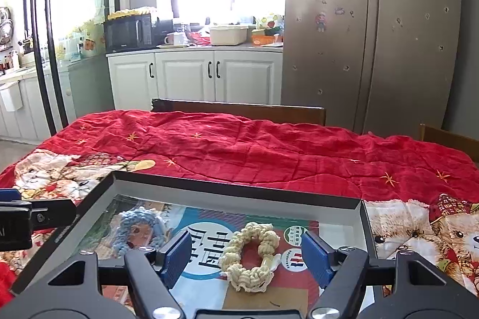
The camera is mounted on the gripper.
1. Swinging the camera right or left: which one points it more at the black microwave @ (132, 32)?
Left
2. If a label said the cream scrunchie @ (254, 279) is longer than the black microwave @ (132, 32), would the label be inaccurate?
Yes
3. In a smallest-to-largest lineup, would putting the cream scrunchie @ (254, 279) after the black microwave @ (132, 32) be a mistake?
Yes
